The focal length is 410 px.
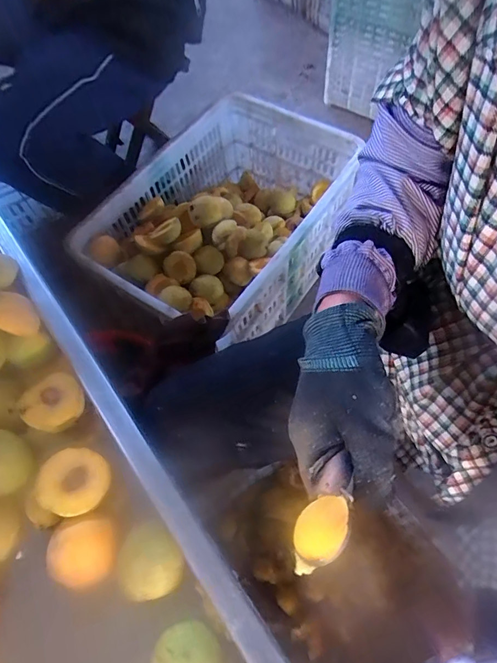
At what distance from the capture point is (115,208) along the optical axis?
30.12 inches

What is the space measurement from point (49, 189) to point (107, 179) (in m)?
0.278

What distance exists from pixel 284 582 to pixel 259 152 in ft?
2.827

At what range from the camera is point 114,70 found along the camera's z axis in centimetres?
75.6

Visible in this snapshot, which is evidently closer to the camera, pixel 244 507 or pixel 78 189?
pixel 244 507

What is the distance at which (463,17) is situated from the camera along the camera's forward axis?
0.225 metres

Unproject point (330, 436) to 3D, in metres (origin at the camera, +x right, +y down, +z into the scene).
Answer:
(0.048, 0.061, 0.238)

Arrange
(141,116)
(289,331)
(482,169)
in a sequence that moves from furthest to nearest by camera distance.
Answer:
1. (141,116)
2. (289,331)
3. (482,169)

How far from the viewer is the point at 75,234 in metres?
0.744

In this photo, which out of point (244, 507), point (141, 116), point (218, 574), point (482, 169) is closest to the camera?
point (482, 169)

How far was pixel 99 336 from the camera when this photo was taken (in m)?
0.684

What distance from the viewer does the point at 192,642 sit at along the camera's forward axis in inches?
12.65

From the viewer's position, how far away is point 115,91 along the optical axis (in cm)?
80.2

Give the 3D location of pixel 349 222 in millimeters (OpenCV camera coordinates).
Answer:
(79, -85, 320)

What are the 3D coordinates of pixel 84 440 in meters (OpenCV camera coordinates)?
(-0.177, 0.118, 0.442)

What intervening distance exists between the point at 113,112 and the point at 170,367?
588mm

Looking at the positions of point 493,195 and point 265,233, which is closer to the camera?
point 493,195

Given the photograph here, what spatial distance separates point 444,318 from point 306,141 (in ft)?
2.146

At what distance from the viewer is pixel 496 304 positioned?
0.269 meters

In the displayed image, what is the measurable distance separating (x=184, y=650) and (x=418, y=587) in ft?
1.173

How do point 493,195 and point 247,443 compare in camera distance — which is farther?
point 247,443

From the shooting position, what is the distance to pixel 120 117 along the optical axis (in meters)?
0.896

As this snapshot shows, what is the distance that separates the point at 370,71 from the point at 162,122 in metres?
0.579
